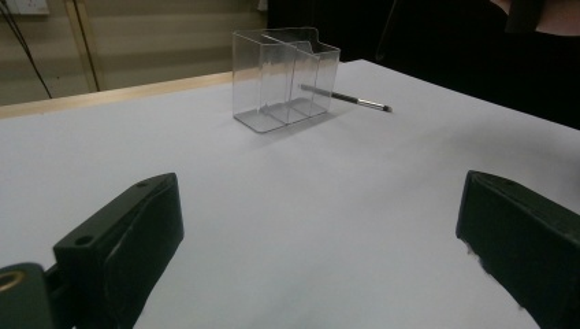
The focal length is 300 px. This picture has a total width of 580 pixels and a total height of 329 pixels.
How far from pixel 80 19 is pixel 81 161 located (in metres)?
1.22

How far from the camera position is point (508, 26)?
278 millimetres

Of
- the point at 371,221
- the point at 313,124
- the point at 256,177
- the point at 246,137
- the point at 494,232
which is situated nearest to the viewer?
the point at 494,232

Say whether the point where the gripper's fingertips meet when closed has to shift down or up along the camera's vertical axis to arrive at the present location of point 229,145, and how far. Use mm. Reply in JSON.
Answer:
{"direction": "up", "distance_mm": 28}

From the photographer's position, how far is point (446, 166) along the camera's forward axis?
0.33 meters

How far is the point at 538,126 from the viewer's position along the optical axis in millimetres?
458

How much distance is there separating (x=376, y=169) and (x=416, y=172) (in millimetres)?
44

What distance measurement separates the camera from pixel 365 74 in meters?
0.58

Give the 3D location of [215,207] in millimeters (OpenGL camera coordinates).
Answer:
(-60, -34, -236)

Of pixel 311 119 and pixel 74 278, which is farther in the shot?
pixel 311 119

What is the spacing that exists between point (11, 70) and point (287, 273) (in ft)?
4.59

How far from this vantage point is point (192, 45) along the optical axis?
150.5cm

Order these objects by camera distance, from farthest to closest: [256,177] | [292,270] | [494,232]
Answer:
1. [256,177]
2. [292,270]
3. [494,232]

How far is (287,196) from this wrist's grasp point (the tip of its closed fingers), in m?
0.14

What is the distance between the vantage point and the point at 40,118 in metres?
0.32

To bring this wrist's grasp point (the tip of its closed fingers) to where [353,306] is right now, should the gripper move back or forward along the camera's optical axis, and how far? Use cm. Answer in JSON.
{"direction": "forward", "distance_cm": 6.6}

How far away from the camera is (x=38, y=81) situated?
3.739 feet

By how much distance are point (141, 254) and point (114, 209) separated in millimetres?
12

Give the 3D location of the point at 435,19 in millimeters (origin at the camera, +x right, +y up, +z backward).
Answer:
(404, 404, -821)

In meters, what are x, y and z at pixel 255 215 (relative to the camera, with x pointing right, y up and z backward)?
(-0.028, -0.040, -0.234)

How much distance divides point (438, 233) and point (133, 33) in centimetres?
147.7

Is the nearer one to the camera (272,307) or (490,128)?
(272,307)

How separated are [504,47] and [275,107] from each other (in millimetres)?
683

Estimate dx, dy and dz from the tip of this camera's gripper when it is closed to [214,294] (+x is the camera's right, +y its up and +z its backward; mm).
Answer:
(-55, -69, -62)

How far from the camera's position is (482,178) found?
8.3cm

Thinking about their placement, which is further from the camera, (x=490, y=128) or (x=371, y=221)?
(x=490, y=128)

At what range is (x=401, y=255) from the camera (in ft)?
0.71
